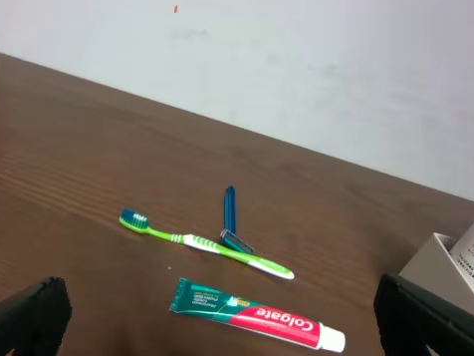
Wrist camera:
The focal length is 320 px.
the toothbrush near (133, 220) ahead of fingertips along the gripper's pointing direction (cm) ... 20
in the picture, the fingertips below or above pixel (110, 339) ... above
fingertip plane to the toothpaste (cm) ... 12
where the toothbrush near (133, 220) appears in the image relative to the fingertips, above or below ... above
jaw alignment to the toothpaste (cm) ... left by 1, then down by 14
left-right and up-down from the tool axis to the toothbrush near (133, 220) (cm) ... left by 8, then down by 11
